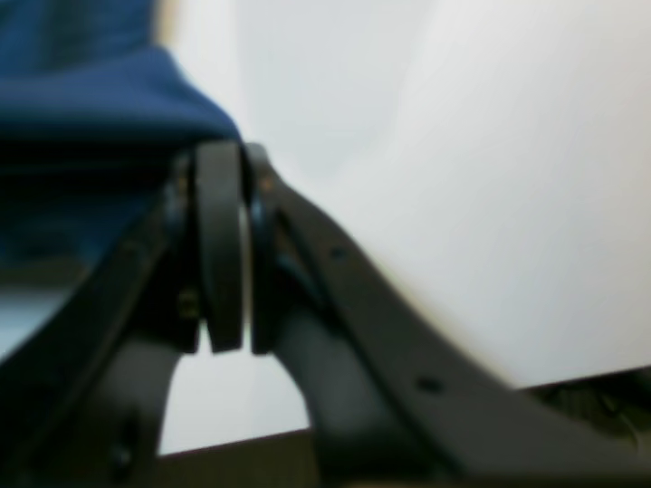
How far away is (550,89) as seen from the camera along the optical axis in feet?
0.78

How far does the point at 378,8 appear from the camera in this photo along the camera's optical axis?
206 mm

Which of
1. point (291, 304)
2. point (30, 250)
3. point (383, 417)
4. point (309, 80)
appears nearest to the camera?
point (383, 417)

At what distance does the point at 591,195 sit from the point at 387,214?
101mm

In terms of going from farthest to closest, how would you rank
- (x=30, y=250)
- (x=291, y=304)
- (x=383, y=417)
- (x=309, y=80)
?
(x=309, y=80) → (x=30, y=250) → (x=291, y=304) → (x=383, y=417)

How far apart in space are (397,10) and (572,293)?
0.483 feet

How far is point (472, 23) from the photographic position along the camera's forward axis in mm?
222

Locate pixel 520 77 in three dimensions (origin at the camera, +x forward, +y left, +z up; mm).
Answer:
(232, -83, 74)

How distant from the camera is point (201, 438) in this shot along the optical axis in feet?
0.62

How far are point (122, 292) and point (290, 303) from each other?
0.03m

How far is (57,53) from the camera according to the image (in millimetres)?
150

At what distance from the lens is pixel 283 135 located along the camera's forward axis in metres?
0.19

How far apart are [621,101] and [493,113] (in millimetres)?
68

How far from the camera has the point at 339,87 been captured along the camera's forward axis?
0.20 meters

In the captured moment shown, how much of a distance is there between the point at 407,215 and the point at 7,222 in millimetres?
152

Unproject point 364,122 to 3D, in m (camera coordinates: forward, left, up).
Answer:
(0.206, -0.015, 0.050)

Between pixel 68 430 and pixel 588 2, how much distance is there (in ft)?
0.90

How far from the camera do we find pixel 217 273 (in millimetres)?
91

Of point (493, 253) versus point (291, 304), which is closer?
point (291, 304)

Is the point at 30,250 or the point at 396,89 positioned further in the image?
the point at 396,89

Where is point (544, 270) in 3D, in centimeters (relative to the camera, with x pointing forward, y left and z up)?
(24.0, -9.4, -1.1)

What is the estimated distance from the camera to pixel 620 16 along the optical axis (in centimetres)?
25.0

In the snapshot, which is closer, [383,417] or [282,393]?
[383,417]
